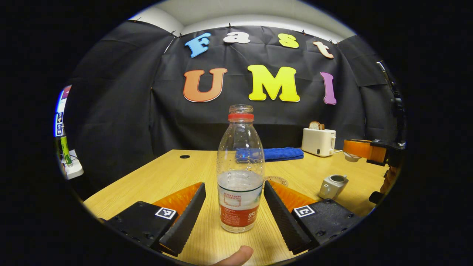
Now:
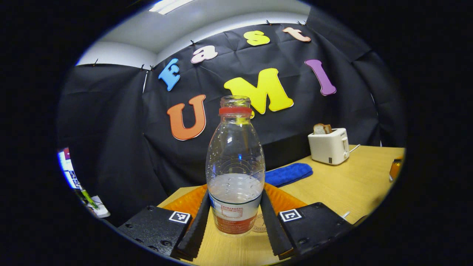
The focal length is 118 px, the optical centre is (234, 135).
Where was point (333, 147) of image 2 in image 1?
[323, 141]
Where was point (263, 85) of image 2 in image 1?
[280, 78]
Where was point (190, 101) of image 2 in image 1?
[211, 70]
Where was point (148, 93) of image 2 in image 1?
[169, 55]
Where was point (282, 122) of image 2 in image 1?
[285, 111]
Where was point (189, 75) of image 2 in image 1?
[217, 49]
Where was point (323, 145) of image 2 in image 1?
[315, 138]
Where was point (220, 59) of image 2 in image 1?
[251, 46]
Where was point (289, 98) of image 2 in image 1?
[298, 95]
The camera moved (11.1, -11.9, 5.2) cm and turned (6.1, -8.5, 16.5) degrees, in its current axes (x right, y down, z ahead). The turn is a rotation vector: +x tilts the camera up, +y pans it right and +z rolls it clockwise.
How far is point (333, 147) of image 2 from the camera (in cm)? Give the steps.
Same point in image 1: (323, 141)
Lens distortion: too large to triangulate
Estimated depth ≈ 35.2 cm
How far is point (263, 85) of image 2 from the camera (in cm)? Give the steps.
Same point in image 1: (280, 78)
Lens distortion: too large to triangulate
Estimated depth ≈ 59.9 cm
